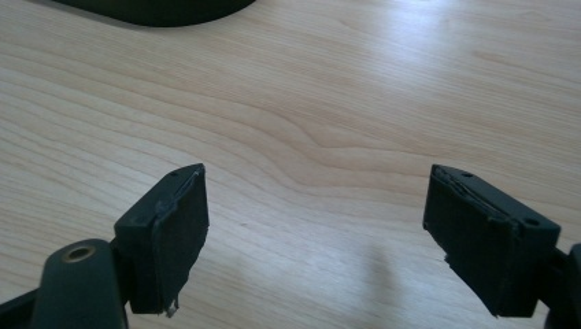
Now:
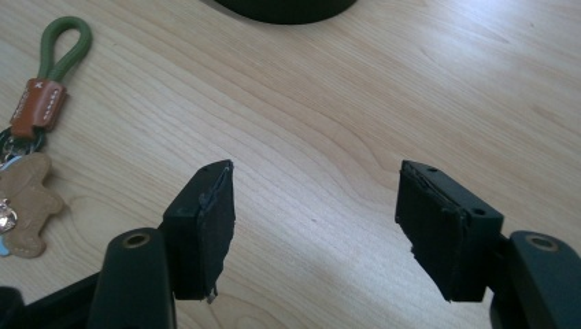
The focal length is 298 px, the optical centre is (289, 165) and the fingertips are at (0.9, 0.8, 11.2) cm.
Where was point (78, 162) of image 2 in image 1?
out of view
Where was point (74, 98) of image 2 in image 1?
out of view
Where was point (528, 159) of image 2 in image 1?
[483, 103]
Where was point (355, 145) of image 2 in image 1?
[284, 128]
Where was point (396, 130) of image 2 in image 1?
[329, 103]
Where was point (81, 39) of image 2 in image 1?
out of view
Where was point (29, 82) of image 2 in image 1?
out of view
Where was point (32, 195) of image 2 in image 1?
out of view
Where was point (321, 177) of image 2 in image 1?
[246, 171]
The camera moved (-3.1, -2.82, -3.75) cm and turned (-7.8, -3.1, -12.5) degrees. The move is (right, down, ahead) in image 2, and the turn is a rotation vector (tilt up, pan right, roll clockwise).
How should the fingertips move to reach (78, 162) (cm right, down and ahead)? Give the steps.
Same point in image 1: out of view, so can't triangulate
Depth ~ 18.3 cm
Right of the camera = (x - centre x) * depth / focal length = (78 - 289) * 18.3 / 298 = -13.0 cm
Down from the camera = (y - centre y) * depth / focal length = (162 - 165) * 18.3 / 298 = -0.2 cm
Offset = (right, down, depth) - fingertips = (-13.0, -0.2, 18.3) - (0.9, 0.8, 11.2) = (-13.9, -1.0, 7.1) cm
Between the fingers? no
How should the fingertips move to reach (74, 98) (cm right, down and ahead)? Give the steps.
Same point in image 1: out of view, so can't triangulate
Depth ~ 20.2 cm
Right of the camera = (x - centre x) * depth / focal length = (74 - 289) * 20.2 / 298 = -14.6 cm
Down from the camera = (y - centre y) * depth / focal length = (98 - 165) * 20.2 / 298 = -4.5 cm
Offset = (right, down, depth) - fingertips = (-14.6, -4.5, 20.2) - (0.9, 0.8, 11.2) = (-15.5, -5.3, 9.0) cm
Between the fingers? no
